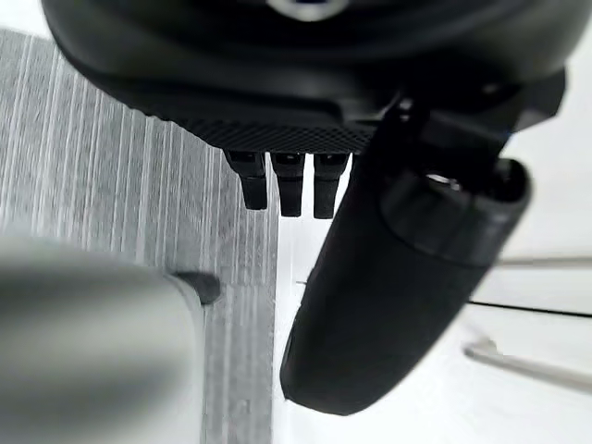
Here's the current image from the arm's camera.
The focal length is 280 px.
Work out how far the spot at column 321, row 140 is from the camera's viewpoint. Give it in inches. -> About 2.7 inches from the camera.
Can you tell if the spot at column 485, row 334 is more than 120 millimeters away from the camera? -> Yes
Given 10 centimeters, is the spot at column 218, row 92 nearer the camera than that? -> Yes
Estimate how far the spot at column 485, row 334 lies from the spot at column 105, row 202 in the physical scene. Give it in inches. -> Around 23.9 inches, point to point.
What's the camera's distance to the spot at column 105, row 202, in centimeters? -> Depth: 50.8 centimeters.
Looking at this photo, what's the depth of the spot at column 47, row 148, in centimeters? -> I'd estimate 48.0 centimeters.
